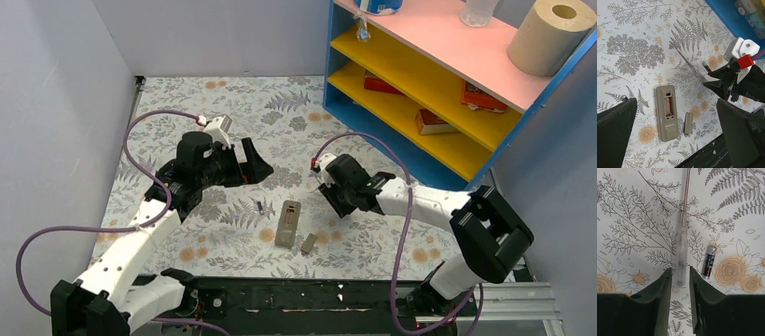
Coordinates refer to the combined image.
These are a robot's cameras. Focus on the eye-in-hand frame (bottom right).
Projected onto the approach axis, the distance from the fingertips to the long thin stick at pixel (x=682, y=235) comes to 3.8 cm.
